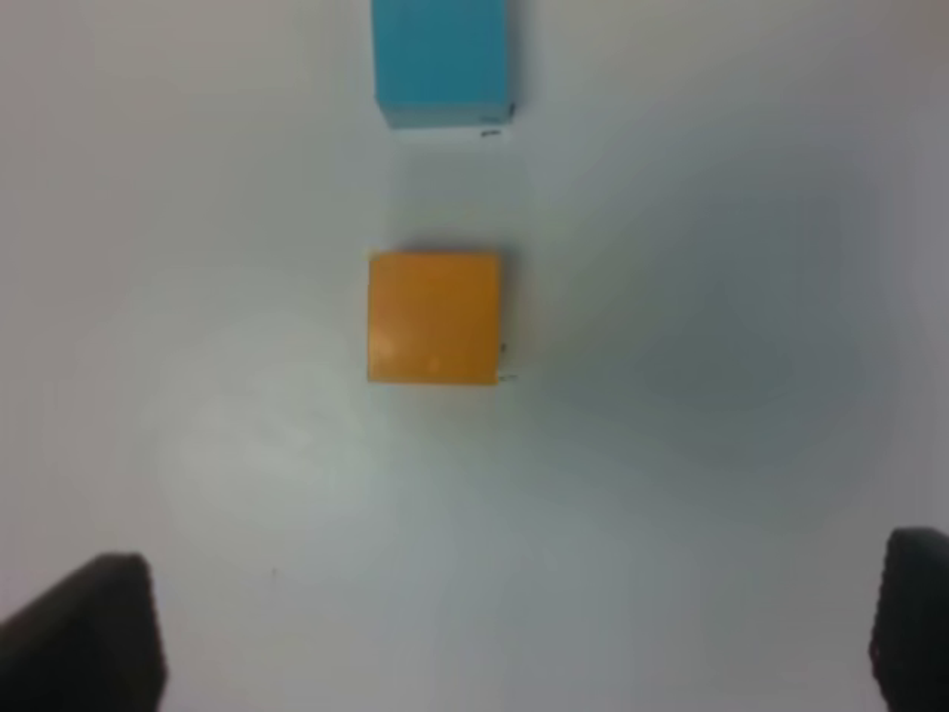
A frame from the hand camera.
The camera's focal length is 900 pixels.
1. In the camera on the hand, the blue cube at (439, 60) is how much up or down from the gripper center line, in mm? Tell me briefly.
Approximately 50mm up.
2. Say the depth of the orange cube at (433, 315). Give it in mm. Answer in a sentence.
It's 283mm away.
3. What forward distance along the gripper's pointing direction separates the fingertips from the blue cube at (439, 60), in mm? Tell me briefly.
195mm forward.
